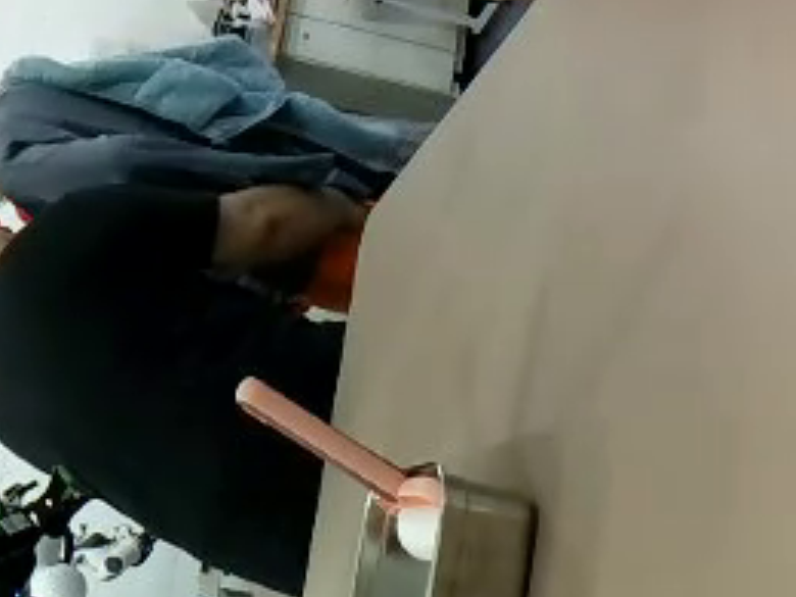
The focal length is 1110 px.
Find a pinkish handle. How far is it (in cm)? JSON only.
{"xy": [264, 402], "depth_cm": 62.7}
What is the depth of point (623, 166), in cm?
54.2
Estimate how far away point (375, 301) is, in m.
1.125
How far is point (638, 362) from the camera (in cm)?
48.7
